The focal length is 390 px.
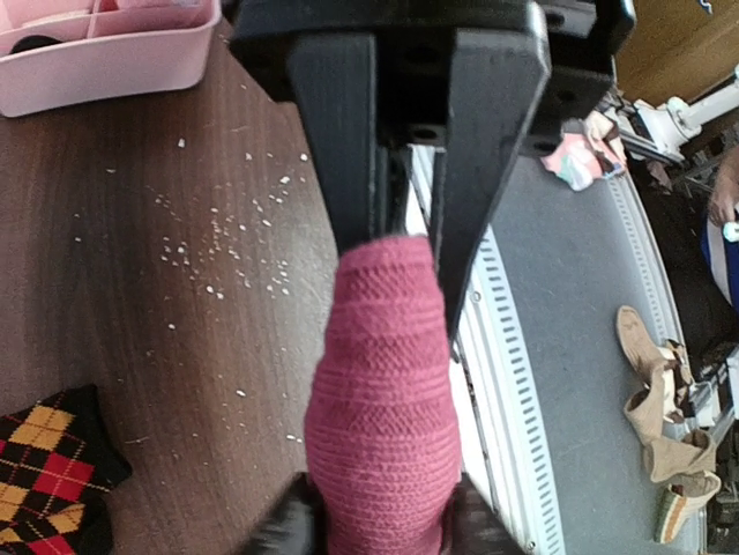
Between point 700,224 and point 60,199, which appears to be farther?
point 700,224

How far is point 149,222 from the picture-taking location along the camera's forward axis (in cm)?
27.5

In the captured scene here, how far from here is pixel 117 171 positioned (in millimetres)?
272

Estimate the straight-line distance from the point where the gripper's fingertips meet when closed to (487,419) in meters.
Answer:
0.288

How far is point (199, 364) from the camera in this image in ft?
0.869

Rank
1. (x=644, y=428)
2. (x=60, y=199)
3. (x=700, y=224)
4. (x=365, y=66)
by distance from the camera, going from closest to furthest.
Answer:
(x=365, y=66) → (x=60, y=199) → (x=644, y=428) → (x=700, y=224)

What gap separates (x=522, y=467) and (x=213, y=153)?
0.427 meters

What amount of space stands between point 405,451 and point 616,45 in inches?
4.00

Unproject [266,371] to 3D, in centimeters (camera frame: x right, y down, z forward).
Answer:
(-8.7, 6.3, 28.5)

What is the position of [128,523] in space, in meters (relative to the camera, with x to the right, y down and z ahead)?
(-0.182, 0.169, 0.206)

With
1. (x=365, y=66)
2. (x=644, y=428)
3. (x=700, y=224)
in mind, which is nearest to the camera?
(x=365, y=66)

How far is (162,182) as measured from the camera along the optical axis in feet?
0.945

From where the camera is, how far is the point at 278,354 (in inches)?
11.53

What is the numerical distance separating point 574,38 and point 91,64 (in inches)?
13.85

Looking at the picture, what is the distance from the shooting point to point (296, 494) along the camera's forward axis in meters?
0.078

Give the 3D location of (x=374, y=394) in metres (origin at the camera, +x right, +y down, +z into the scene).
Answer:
(-0.001, 0.019, 0.067)

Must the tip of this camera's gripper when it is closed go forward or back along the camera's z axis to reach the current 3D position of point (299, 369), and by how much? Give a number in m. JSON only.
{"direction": "forward", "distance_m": 0.203}

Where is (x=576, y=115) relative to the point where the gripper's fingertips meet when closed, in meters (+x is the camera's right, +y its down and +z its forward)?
(0.059, -0.106, 0.008)

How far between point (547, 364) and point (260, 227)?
329mm

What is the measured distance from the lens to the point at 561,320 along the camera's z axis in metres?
0.428

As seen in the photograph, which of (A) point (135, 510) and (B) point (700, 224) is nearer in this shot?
(A) point (135, 510)

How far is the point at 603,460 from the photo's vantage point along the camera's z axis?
1.320 feet

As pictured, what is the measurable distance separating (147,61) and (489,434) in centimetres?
46.6

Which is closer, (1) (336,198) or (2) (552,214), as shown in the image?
(1) (336,198)

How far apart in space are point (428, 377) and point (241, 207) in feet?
0.942

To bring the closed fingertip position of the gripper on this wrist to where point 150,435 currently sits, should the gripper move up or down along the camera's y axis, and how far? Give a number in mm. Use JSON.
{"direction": "down", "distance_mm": 53}

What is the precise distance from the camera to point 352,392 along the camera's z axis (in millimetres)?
68
